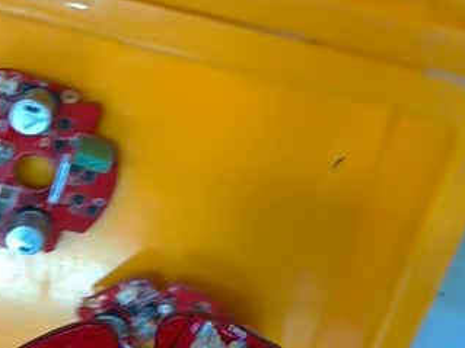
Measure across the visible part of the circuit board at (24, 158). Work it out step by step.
True size ≈ 8.4 cm
Edge pixels: (24, 73), (24, 254)
Apparent size = 254 − 73 = 181 px
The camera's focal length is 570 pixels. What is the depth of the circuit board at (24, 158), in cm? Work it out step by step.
Distance from the camera = focal length × true size ÷ apparent size = 570 × 8.4 ÷ 181 = 26.5 cm
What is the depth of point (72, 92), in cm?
25.4
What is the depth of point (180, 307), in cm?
28.9
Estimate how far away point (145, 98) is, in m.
0.26
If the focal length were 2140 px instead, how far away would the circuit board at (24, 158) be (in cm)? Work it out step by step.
Distance from the camera = focal length × true size ÷ apparent size = 2140 × 8.4 ÷ 181 = 99.3 cm
